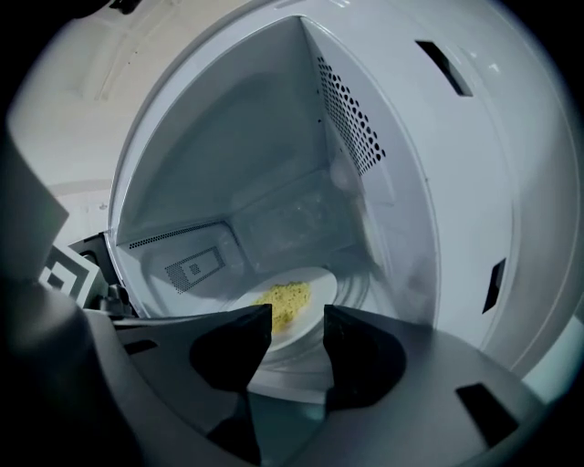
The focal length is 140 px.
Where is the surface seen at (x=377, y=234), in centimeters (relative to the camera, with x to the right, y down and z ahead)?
(5.8, -0.1, 8.8)

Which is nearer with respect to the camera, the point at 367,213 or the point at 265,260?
the point at 367,213

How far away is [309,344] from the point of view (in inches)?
3.72

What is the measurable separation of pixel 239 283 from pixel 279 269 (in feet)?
0.35

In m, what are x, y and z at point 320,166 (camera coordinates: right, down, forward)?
(0.051, -0.134, 0.246)

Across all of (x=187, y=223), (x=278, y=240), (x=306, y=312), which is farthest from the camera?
(x=278, y=240)

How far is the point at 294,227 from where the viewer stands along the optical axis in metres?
0.32

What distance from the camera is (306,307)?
129mm

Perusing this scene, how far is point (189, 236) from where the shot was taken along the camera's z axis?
23.8cm

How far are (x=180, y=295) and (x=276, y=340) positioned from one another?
0.21 meters

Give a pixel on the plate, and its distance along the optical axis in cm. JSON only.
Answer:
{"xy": [319, 287], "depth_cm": 15.0}

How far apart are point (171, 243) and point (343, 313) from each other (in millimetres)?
280

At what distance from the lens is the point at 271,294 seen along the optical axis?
0.18m

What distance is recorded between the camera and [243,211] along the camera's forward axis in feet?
1.10

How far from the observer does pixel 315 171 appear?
10.40 inches

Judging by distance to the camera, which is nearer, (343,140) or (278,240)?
(343,140)

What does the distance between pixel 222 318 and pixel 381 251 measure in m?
0.11

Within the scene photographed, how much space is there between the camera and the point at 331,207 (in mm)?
286
